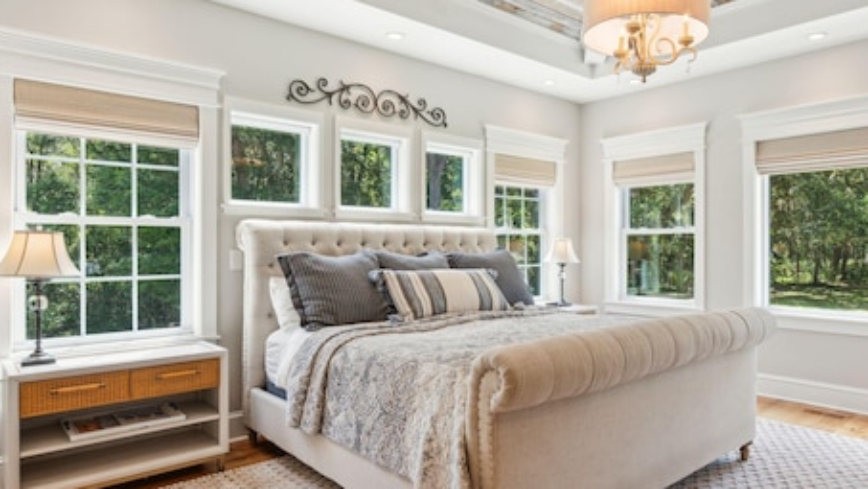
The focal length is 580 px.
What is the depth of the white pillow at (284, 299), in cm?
326.6
